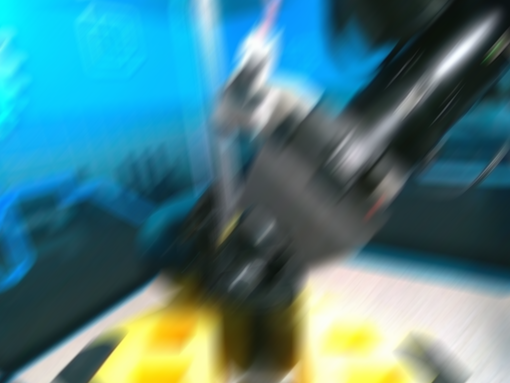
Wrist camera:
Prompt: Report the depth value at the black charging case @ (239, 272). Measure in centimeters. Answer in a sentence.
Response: The black charging case @ (239, 272) sits 7.4 cm from the camera.

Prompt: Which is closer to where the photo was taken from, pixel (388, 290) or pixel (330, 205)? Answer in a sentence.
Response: Comparing pixel (388, 290) with pixel (330, 205), the nearer to the camera is pixel (330, 205).

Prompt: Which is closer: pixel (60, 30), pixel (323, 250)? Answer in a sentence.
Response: Measured from the camera, the closer of pixel (60, 30) and pixel (323, 250) is pixel (323, 250).

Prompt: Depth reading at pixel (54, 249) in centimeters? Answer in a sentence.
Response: The camera sees pixel (54, 249) at a depth of 57.1 cm.

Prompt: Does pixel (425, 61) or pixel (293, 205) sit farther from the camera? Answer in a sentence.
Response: Comparing pixel (293, 205) and pixel (425, 61), the more distant object is pixel (425, 61).

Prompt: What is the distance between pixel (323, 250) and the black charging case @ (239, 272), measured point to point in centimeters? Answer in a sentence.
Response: Going straight from pixel (323, 250) to the black charging case @ (239, 272) covers 5.9 cm.

